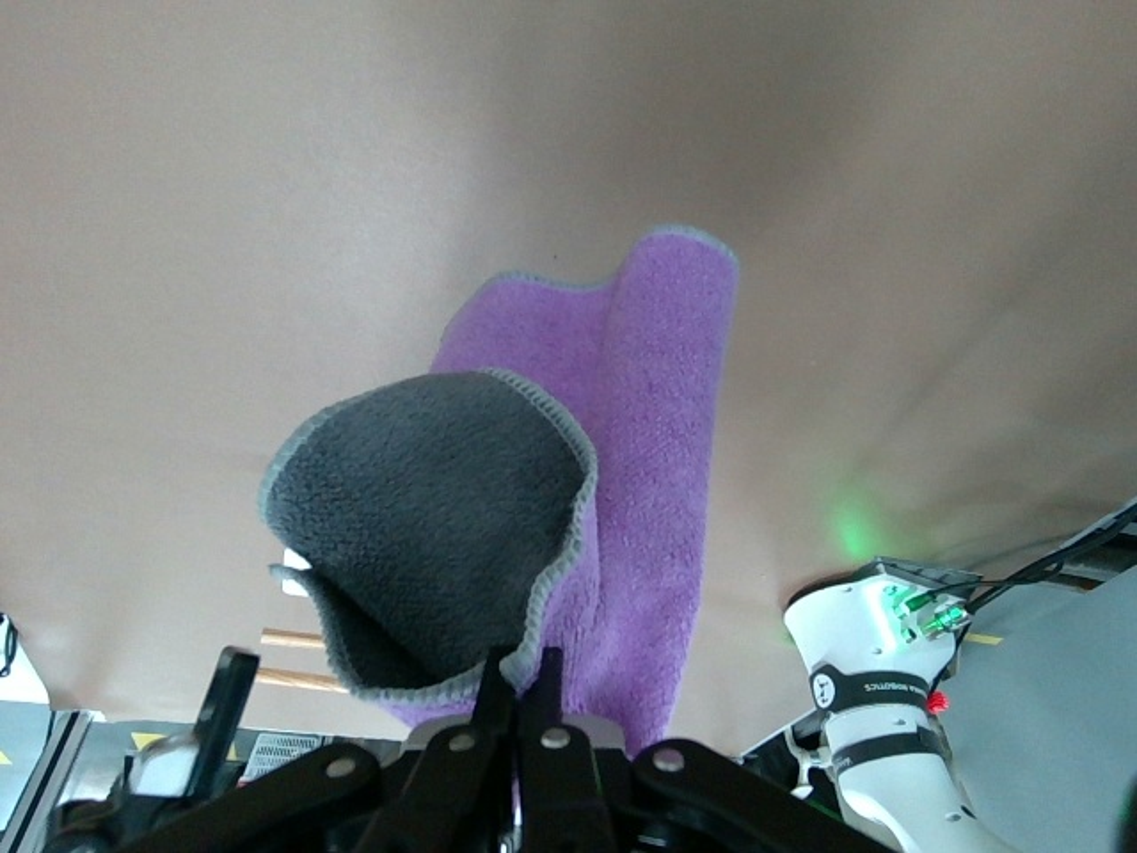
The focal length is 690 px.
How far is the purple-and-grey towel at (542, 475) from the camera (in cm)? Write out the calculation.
Actual span ≈ 12.8 cm
Edge pixels: (284, 445), (706, 495)
Apparent span = sqrt((706 - 284)^2 + (495 - 445)^2) = 425 px
Distance from the camera = focal length * actual span / apparent span = 690 * 12.8 / 425 = 20.8 cm
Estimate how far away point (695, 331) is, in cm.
21.9
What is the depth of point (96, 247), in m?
0.476
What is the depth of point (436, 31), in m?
0.381
